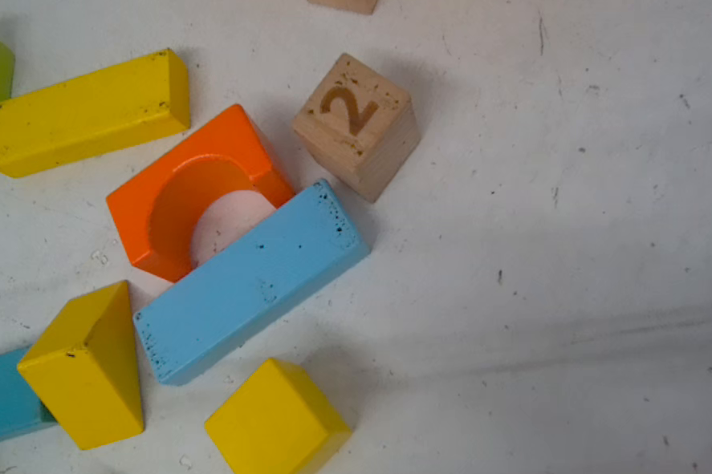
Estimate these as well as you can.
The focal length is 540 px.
(1) Would you need to add to the blue bar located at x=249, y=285's x-coordinate to reach the centre's x? Answer in JSON.
Solution: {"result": "yes"}
(2) In a horizontally flipped copy of this photo, is the yellow block located at x=115, y=107 to the left or right of the yellow cube located at x=276, y=431? Answer in JSON.
Solution: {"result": "right"}
(3) With the origin at the blue bar and x increasing to the left in the image, is the yellow block located at x=115, y=107's x coordinate negative or positive? Answer in JSON.
Solution: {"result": "positive"}
